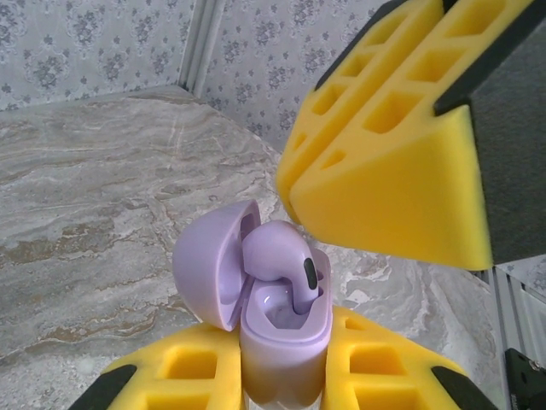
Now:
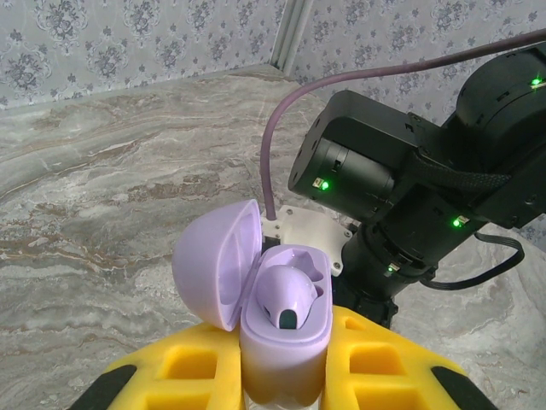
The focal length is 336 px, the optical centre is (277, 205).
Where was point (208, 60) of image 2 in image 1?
[103, 79]
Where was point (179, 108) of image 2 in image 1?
[60, 138]
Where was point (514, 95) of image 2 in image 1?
moved
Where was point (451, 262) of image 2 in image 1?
[384, 294]
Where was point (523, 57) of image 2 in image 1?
moved
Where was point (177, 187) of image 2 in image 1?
[52, 243]
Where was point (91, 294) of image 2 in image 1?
out of view
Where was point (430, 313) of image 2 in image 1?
hidden
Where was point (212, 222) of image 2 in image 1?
moved
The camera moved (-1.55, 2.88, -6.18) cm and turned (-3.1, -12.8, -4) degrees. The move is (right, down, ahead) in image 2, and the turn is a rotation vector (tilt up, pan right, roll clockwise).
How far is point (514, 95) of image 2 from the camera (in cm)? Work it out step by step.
Same point in image 1: it moved, so can't triangulate
Depth ≈ 16.2 cm
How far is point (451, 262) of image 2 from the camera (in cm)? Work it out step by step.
Same point in image 1: (384, 294)
Lens distortion: small
Corrected for the turn = (384, 294) rotated by (3.1, 12.8, 4) degrees = (466, 293)
Disparity in y = 293 - 262 = 31 px
Pixels from centre = 293 - 205 = 88 px
Depth = (focal length * move down - pixels from centre * move ahead) / disparity = (336 * 2.88 - 88 * (-6.18)) / 31 = (967.68 - (-543.84)) / 31 = 1511.52 / 31 = 48.8 cm
